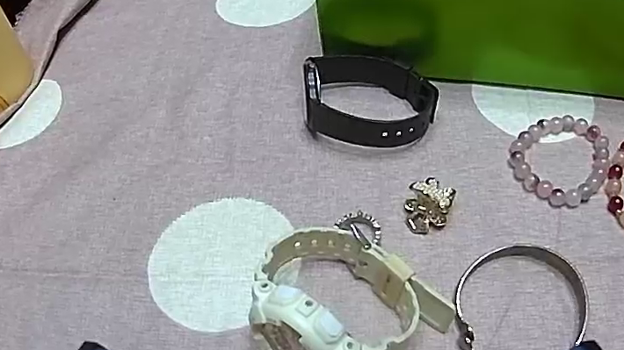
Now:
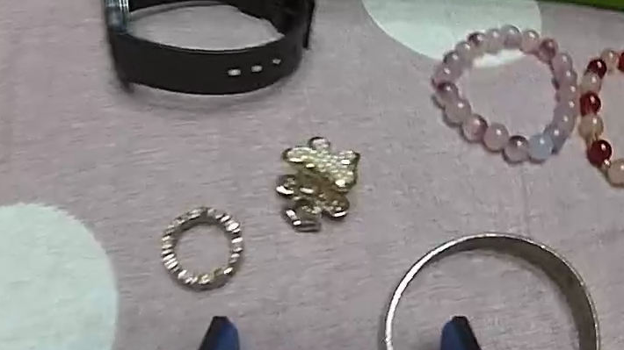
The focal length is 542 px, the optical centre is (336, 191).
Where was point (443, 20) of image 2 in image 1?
[524, 109]
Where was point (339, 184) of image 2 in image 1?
[442, 207]
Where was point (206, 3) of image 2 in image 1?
[368, 85]
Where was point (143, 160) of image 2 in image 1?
[323, 181]
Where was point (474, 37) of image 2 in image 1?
[541, 122]
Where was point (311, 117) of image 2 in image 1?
[430, 166]
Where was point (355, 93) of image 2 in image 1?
[459, 154]
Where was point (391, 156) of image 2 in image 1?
[477, 195]
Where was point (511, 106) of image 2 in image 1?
[562, 170]
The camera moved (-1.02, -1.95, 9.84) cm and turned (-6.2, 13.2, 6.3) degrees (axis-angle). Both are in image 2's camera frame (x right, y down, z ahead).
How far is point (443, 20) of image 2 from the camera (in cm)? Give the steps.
In image 1: (524, 109)
Lens distortion: too large to triangulate
Depth by eye ≈ 19.3 cm
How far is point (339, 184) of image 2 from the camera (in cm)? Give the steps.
In image 1: (442, 207)
Lens distortion: small
Corrected for the turn = (442, 207) rotated by (6.2, -13.2, -6.3) degrees = (314, 144)
Shift in y = 144 - 184 = -40 px
Pixels from centre = 144 - 191 = -47 px
Depth = (focal length × move down - pixels from centre × move ahead) / shift = (542 × (-1.95) - (-47) × 9.84) / (-40) = (-1056.9 - (-462.48)) / (-40) = -594.42 / (-40) = 14.9 cm
